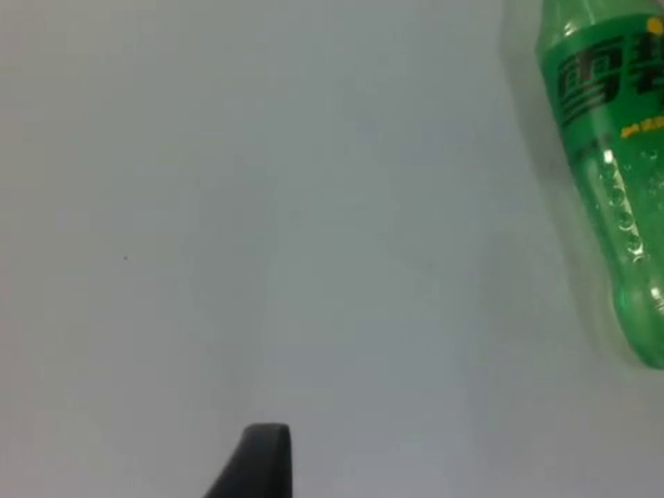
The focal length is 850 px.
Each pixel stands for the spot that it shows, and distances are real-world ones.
Between the point at x=399, y=443 and the point at x=532, y=402, the distance is 6.4 cm.
The distance between the lens and the point at x=399, y=443 is 36.9 cm.
Relative to the camera, the point at x=272, y=413 sits at a depth of 36.4 cm.
The estimated depth of the point at x=118, y=381 from the camera is 35.8 cm.
